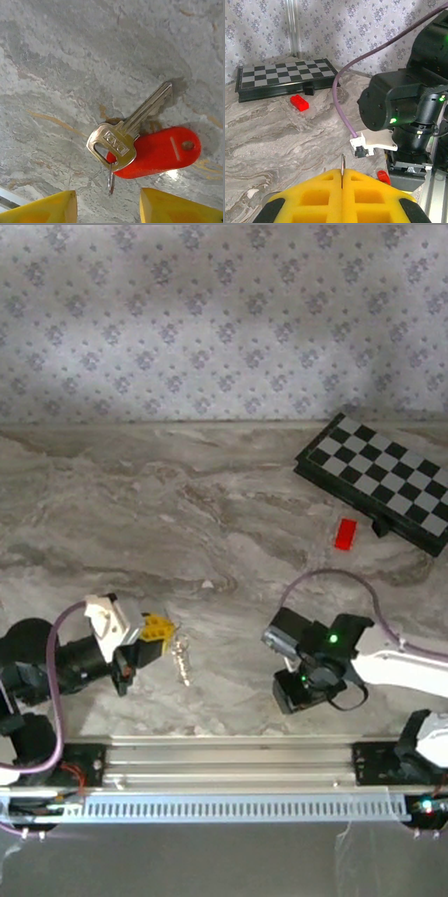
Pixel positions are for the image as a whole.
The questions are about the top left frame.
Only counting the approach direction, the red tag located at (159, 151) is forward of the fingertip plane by 15 mm.
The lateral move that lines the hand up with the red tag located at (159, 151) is 26 mm to the right.
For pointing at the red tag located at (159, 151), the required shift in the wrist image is up.
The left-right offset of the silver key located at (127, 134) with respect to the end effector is 9 mm to the right.
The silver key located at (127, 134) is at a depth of 100 mm.
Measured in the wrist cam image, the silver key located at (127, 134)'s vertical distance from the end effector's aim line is 24 mm up.
